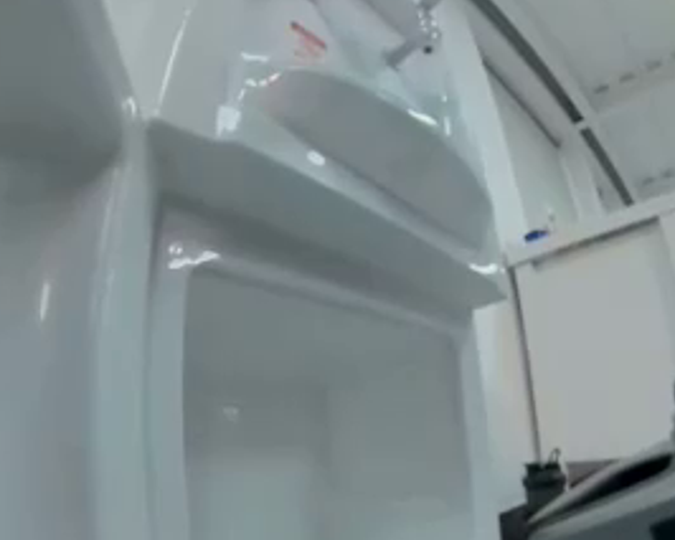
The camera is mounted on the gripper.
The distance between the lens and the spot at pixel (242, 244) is 19.3 cm.
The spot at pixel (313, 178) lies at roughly 18.4 cm from the camera.
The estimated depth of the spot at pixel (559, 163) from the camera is 246.2 cm.
